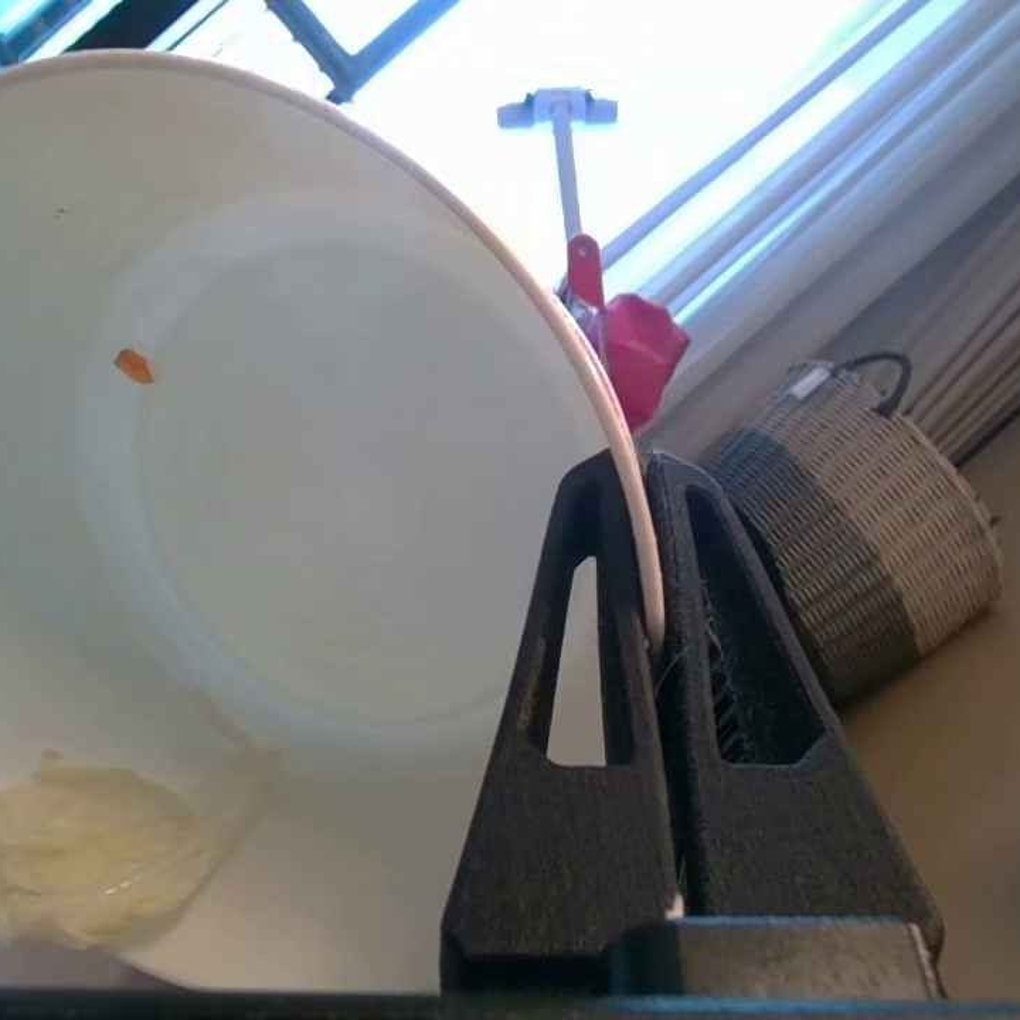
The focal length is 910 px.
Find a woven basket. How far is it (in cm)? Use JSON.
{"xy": [867, 519], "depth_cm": 122.7}
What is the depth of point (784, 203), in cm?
161.2
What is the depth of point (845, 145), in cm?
160.6
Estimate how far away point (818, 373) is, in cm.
132.8
